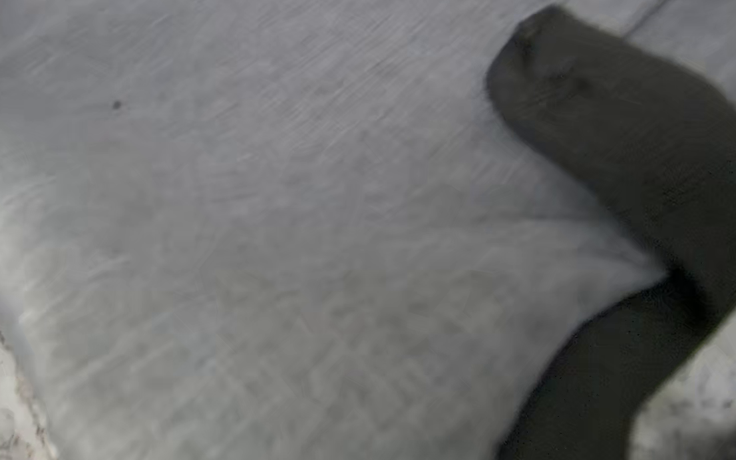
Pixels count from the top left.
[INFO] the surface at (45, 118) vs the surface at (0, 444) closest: surface at (45, 118)
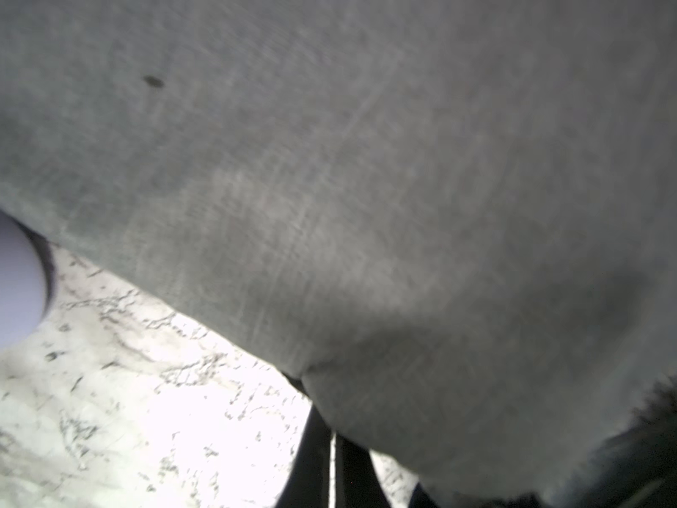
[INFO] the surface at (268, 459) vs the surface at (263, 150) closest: surface at (263, 150)
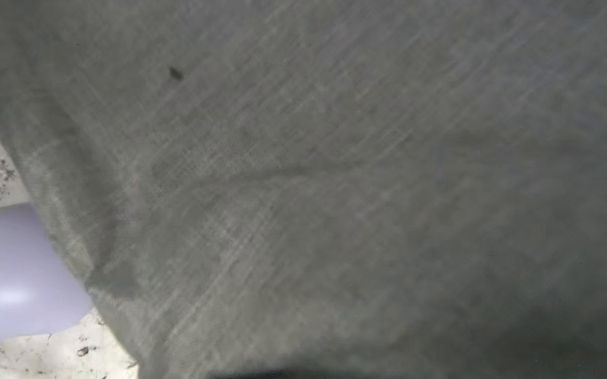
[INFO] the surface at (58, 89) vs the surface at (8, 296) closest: surface at (58, 89)
